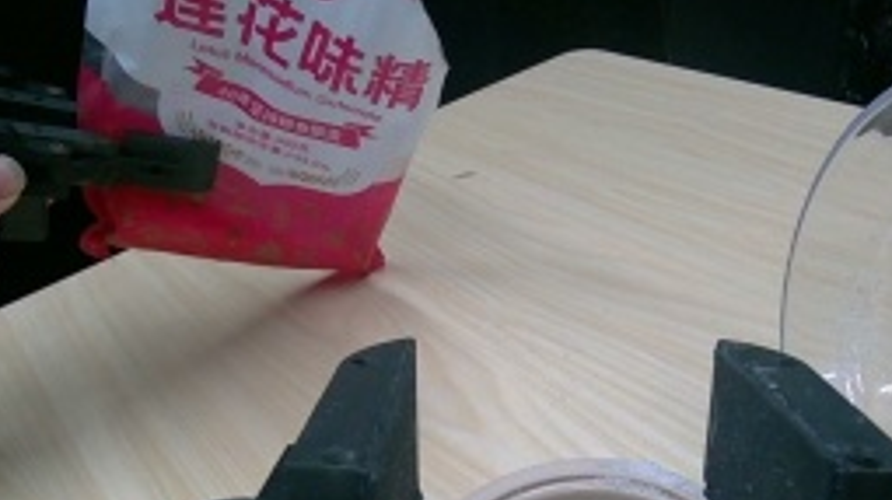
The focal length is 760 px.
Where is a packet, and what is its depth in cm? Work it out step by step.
Pixel: (260, 43)
Opposite edges: (78, 103), (435, 103)
Apparent span = 435 - 78 = 357 px
Real span ≈ 14.9 cm
Depth = focal length * real span / apparent span = 760 * 14.9 / 357 = 31.7 cm
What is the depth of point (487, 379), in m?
0.338
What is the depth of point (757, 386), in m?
0.088
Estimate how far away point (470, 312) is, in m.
0.378
